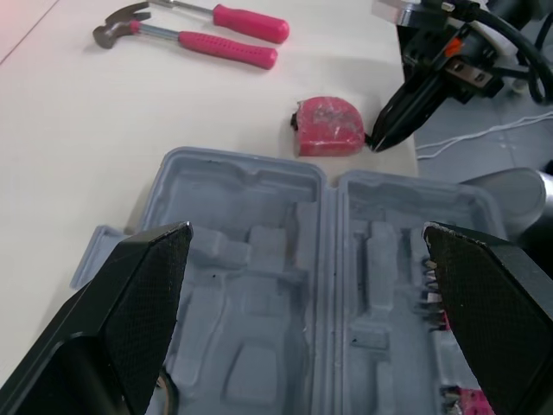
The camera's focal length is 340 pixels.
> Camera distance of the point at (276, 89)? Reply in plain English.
That's 0.331 m.
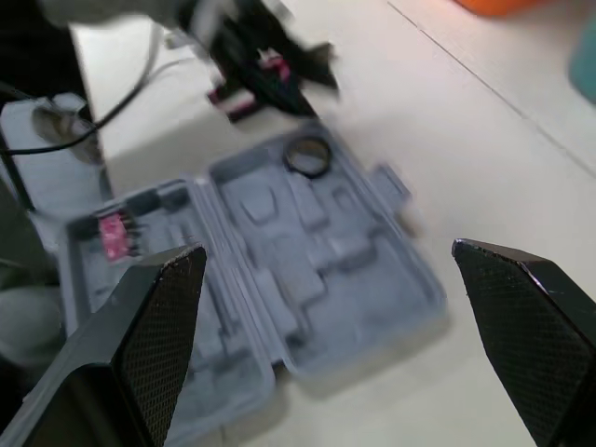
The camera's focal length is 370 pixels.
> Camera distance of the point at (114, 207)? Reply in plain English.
That's 0.310 m.
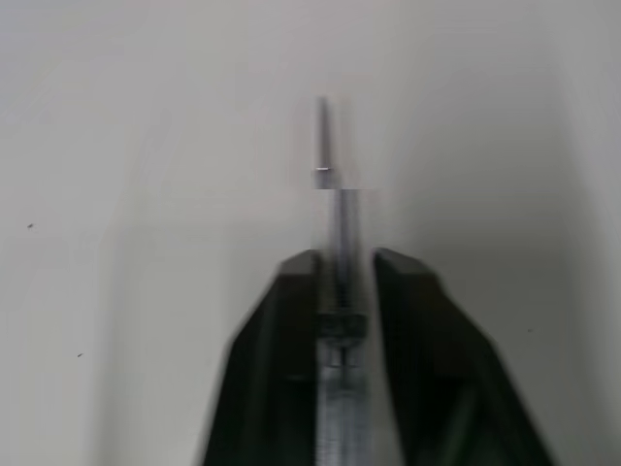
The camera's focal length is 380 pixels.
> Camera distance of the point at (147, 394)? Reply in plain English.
That's 0.103 m.
